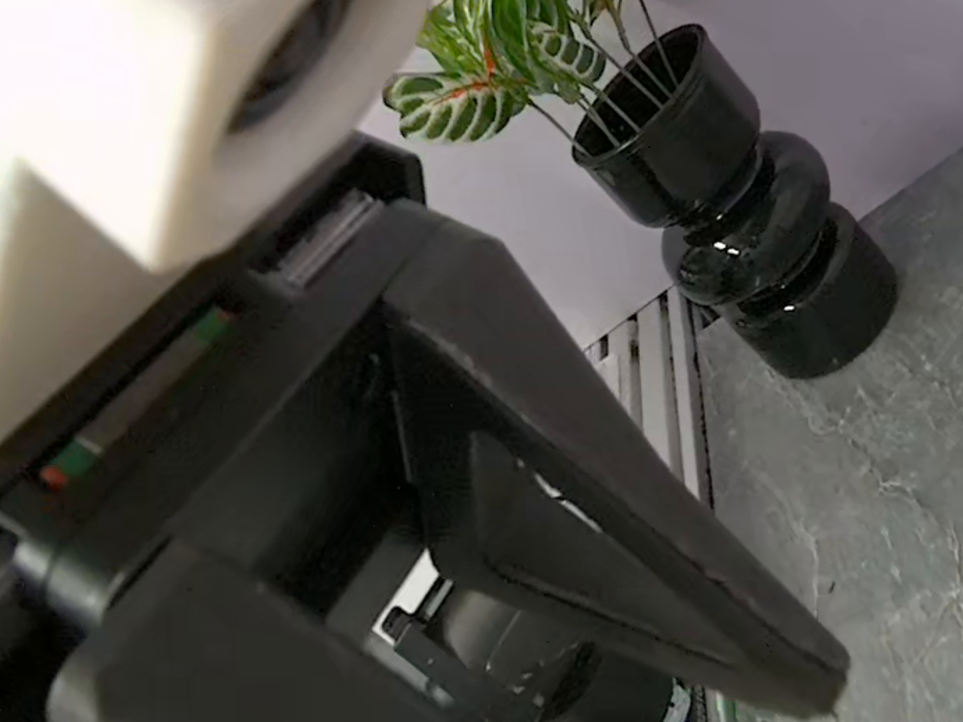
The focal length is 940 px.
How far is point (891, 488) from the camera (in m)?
0.454
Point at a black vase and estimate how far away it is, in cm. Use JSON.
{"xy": [767, 252], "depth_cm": 48.6}
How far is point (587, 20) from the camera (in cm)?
49.4
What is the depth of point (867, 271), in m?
0.516
